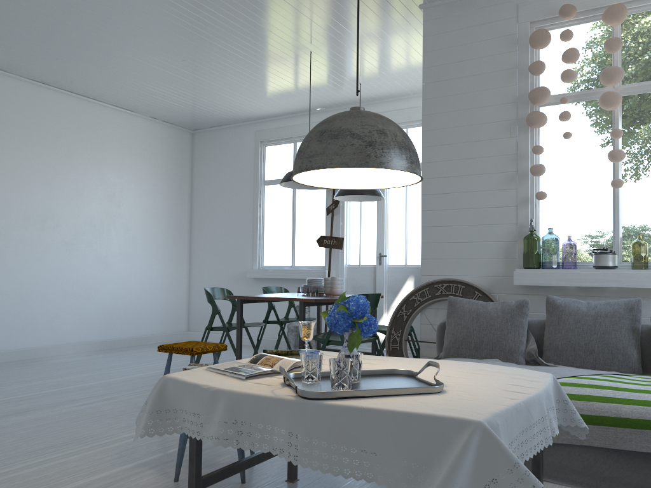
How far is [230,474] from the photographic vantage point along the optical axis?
268 cm

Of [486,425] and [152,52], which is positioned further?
[152,52]

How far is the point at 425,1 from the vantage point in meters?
5.17

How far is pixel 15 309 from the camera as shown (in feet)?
23.8

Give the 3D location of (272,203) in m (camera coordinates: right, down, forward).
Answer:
(-0.86, -0.82, 9.10)

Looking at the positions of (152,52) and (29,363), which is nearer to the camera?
(152,52)

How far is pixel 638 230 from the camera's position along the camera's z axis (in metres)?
4.34

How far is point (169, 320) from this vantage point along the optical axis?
949cm

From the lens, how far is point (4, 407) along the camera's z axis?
4733 mm

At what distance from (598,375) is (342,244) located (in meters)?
4.91

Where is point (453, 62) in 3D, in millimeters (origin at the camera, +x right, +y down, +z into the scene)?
(1158, -1733, 5094)

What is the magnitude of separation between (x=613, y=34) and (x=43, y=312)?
7.29m

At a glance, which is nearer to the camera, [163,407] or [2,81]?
[163,407]

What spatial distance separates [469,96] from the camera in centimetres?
500

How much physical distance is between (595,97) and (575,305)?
173 centimetres

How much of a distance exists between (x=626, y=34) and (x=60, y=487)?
16.5 ft

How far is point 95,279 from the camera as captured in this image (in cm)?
827

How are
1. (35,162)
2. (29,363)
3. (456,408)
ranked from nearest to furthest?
(456,408) < (29,363) < (35,162)

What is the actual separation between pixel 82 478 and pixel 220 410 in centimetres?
152

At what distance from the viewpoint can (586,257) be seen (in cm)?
452

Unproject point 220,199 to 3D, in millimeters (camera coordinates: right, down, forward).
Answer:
(-1790, -926, 9588)

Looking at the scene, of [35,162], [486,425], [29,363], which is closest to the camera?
[486,425]

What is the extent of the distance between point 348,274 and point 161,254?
326 cm
